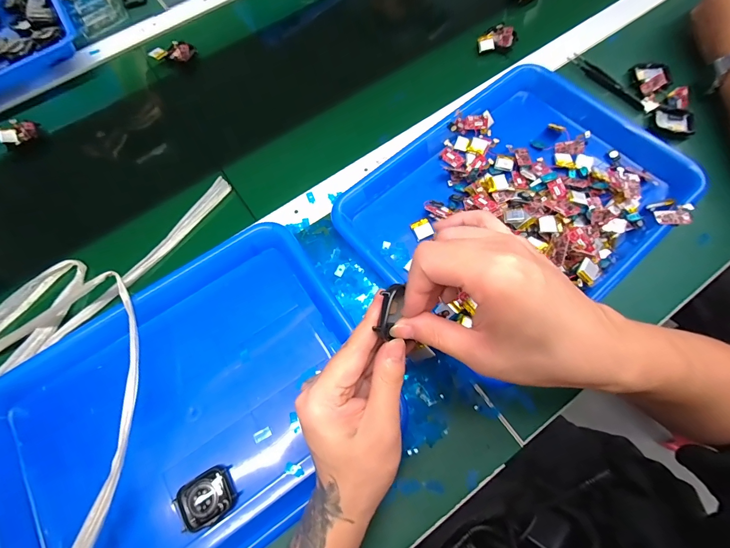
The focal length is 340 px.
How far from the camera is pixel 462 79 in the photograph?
480 millimetres

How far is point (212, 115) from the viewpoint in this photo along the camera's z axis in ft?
3.095

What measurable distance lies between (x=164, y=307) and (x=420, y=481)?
0.961 feet

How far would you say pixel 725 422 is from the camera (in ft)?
0.748

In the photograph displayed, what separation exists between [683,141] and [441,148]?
28.3 centimetres

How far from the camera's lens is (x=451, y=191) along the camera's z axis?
38.5 centimetres

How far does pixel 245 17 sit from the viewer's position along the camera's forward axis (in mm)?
656

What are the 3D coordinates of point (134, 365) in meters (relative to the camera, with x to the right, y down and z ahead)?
(-0.204, 0.081, 0.298)

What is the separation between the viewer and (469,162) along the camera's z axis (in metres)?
0.387

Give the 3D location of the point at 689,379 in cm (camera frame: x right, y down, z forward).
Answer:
(20.2, 6.6, 21.0)

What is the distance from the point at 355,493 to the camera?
20.3cm

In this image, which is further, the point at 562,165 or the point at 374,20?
the point at 374,20

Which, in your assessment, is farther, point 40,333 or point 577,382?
point 40,333

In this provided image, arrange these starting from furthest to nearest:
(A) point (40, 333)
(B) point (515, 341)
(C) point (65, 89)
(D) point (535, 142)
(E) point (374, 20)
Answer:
(E) point (374, 20)
(C) point (65, 89)
(D) point (535, 142)
(A) point (40, 333)
(B) point (515, 341)

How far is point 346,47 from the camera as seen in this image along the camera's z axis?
123.1 centimetres

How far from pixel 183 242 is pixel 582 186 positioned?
449 millimetres

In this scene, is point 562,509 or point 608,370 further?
point 562,509

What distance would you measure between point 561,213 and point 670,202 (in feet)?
0.385

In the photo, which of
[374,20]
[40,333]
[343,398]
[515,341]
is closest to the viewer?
[515,341]

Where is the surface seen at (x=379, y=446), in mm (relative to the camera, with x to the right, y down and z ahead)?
(9, 103, 202)

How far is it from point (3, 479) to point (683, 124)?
30.69 inches

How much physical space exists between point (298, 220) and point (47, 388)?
11.75 inches

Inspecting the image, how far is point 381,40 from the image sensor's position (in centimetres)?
115.9
